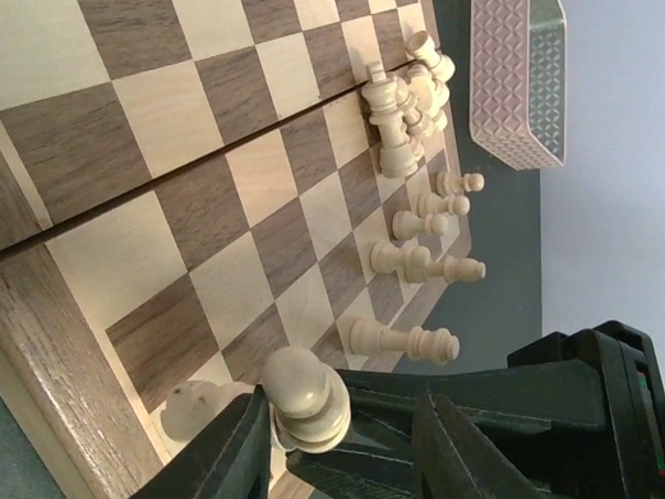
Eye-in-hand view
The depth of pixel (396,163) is 0.242 meters.
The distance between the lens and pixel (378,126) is 0.240 meters.
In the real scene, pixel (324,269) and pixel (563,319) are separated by 0.603 meters, point to point.
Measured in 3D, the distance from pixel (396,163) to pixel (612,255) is 0.555 meters.
